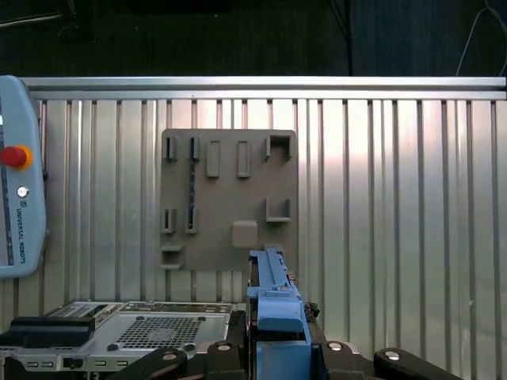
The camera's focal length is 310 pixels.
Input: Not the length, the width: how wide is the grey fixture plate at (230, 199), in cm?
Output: Roughly 21.1 cm
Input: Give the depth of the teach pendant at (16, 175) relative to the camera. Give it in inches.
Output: Roughly 17.5 in
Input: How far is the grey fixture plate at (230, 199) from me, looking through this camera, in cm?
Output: Roughly 47.8 cm
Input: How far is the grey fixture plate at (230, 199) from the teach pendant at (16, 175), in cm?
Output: Roughly 31.0 cm
